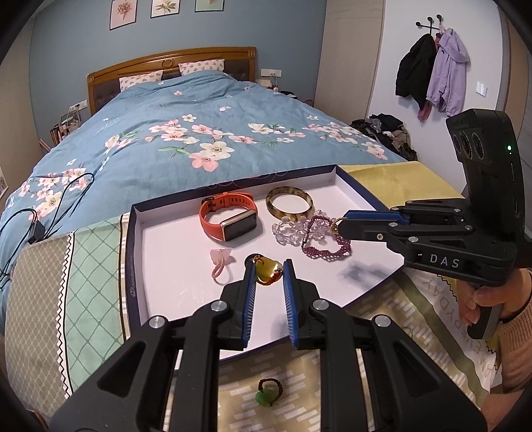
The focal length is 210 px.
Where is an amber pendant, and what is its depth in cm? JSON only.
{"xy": [268, 270], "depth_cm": 12.2}
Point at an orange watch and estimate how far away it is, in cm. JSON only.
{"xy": [241, 224], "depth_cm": 21.1}
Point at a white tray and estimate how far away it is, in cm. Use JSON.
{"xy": [174, 282], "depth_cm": 17.1}
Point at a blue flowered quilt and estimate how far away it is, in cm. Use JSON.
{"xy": [128, 137], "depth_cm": 53.6}
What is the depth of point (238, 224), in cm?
20.9
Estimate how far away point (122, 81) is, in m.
1.230
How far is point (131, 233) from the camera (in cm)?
17.7
